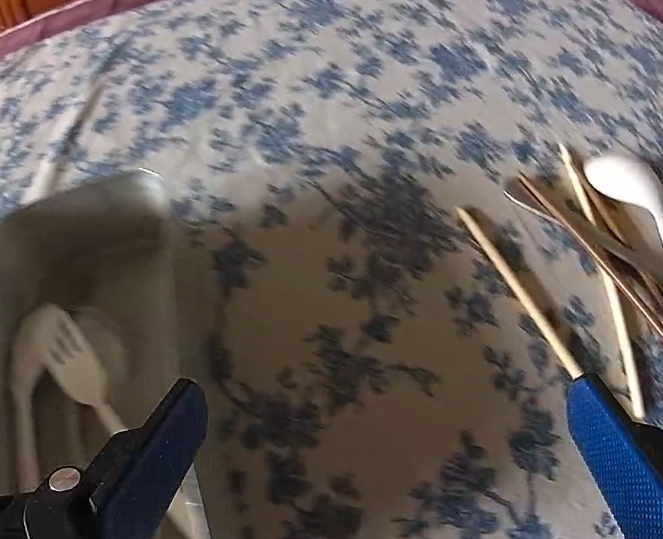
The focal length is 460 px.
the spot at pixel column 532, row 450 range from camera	17.9 cm
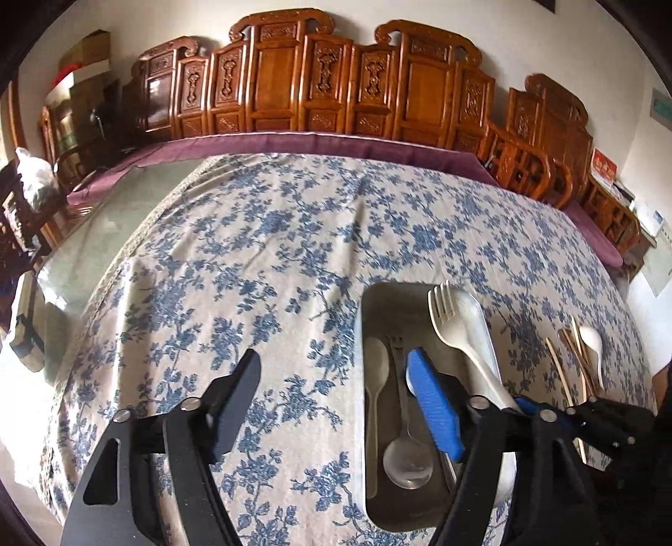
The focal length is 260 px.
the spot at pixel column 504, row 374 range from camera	23.5 cm
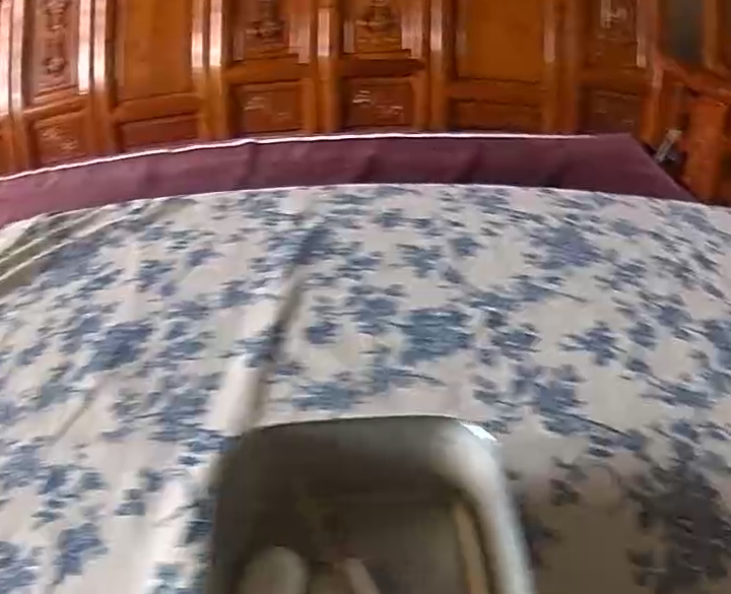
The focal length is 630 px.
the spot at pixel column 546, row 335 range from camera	42.8 cm
